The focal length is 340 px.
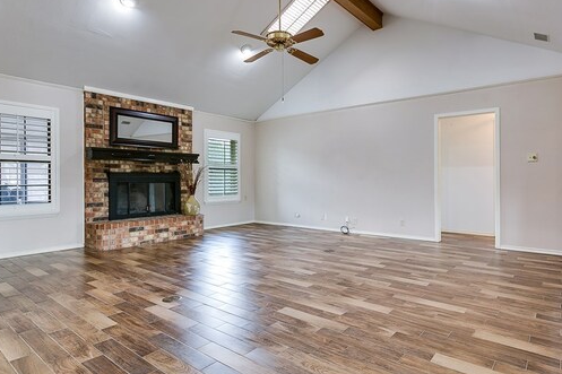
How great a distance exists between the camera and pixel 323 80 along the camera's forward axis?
280 inches

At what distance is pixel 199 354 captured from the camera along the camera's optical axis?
2.32 metres

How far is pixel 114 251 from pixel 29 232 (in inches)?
47.1

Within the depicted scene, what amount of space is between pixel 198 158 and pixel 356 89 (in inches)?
143

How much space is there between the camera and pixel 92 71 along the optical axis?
5.53 meters

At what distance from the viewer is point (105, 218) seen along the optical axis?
6.11 m

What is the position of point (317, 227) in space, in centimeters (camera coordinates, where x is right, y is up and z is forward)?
(81, -88, 740)

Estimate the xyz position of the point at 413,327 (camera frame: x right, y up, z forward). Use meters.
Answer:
(1.01, -1.06, 2.55)

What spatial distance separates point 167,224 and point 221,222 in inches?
64.5

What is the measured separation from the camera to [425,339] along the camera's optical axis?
2.35 m

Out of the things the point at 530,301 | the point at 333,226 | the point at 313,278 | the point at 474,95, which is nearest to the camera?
the point at 530,301

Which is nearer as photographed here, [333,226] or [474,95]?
[474,95]

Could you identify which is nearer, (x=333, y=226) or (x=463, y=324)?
(x=463, y=324)

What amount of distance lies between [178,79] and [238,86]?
4.00 ft

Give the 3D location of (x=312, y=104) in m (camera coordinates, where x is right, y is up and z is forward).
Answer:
(0.71, 1.82, 7.33)

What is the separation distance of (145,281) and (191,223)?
2.97 metres

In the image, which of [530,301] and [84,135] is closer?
[530,301]

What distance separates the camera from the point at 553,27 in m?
3.64

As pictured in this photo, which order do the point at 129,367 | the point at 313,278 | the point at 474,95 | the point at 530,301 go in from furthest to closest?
the point at 474,95, the point at 313,278, the point at 530,301, the point at 129,367

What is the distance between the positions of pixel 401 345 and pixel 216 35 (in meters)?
5.17

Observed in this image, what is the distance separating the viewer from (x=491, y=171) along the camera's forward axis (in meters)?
6.17

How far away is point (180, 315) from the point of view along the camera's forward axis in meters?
2.95

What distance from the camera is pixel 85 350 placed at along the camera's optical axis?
2.42 meters
